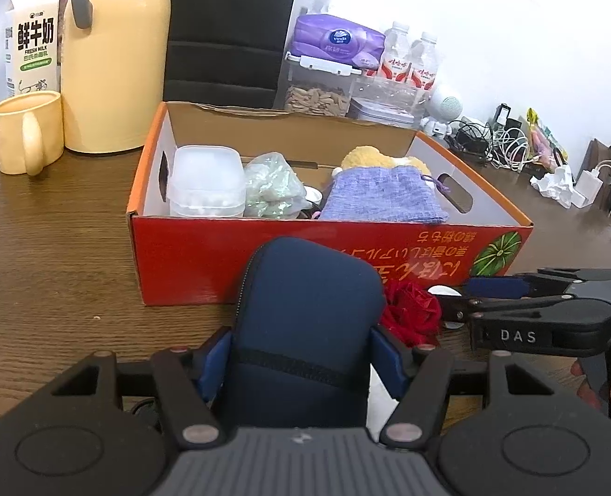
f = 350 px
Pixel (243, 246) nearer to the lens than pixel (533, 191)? Yes
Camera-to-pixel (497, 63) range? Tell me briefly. About 25.4 inches.
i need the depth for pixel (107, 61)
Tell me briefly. Somewhere near 11.7 inches.
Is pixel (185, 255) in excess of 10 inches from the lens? No
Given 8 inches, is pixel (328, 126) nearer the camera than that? No
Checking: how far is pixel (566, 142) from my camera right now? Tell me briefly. 32.7 inches, roughly.
